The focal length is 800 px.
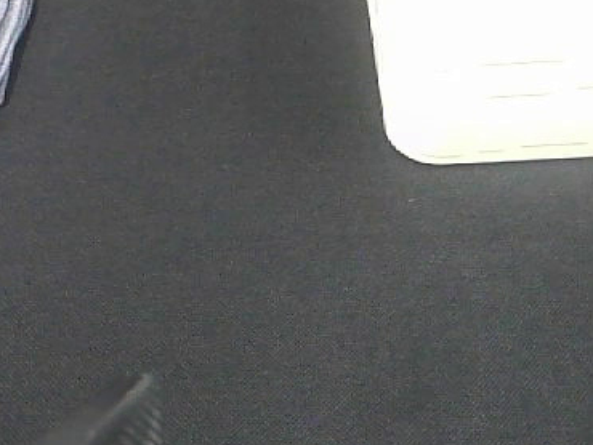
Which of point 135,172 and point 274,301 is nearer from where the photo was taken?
point 274,301

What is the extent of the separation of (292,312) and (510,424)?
0.123m

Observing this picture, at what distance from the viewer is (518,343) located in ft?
1.310

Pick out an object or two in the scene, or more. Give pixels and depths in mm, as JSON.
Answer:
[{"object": "white basket", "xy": [579, 42], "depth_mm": 392}]

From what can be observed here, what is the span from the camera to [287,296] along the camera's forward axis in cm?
42.5

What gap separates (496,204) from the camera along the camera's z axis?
1.501 feet

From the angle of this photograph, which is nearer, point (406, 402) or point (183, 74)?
point (406, 402)

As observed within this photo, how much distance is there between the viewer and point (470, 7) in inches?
14.73

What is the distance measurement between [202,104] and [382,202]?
0.140m

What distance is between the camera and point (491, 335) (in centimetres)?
40.3

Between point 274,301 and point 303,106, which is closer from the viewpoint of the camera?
point 274,301

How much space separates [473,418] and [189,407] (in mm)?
135

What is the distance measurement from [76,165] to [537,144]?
27.3 cm

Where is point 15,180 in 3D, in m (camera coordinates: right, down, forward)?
(-0.163, -0.025, 0.487)

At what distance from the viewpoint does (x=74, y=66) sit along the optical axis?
0.549m

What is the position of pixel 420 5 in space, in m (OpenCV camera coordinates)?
(0.059, -0.104, 0.379)

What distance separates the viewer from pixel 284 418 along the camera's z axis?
381mm

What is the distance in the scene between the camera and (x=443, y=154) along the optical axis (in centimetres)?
46.7
